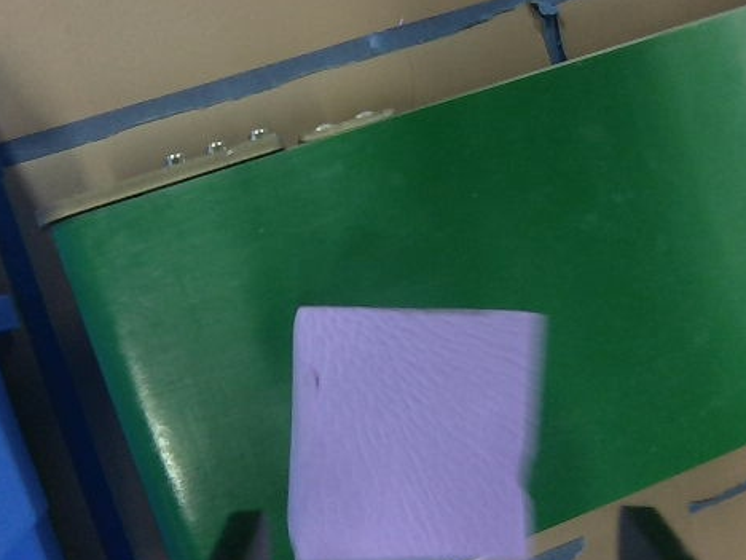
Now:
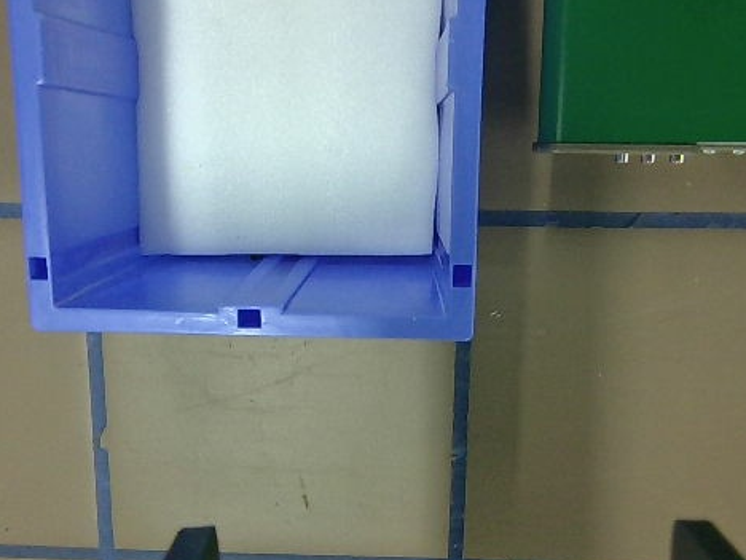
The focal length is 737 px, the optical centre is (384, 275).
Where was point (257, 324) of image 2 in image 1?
out of view
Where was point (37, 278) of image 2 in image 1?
out of view
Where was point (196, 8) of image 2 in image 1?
out of view
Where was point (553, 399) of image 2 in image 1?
out of view
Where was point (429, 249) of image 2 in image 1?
out of view
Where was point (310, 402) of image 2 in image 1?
out of view
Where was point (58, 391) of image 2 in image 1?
out of view
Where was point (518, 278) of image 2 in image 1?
out of view
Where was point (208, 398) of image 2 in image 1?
out of view
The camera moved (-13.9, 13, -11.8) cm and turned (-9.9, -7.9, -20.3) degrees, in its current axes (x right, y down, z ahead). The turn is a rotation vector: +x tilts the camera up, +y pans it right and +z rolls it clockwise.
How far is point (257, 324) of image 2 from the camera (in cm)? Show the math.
Match in image 1: out of view, so can't triangulate
Estimated depth ~ 33.0 cm
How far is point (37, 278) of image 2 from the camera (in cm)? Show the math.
Match in image 1: out of view, so can't triangulate
Estimated depth ~ 33.4 cm
